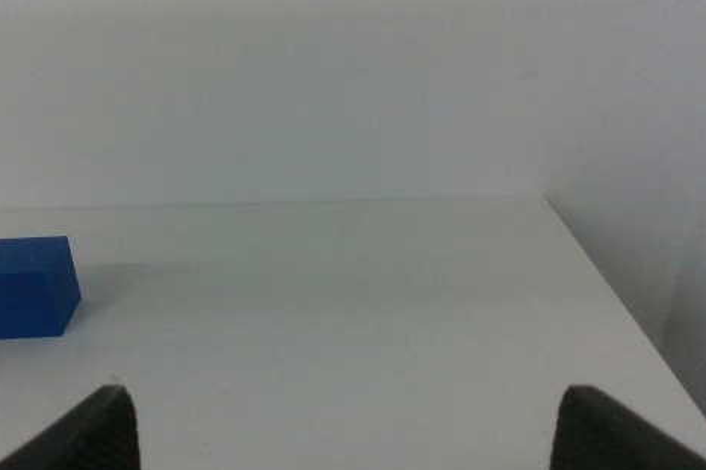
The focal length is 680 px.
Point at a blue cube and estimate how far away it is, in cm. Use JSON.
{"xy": [21, 277], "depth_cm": 43.4}
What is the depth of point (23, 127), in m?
0.614
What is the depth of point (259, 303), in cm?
48.8
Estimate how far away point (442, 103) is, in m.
0.603
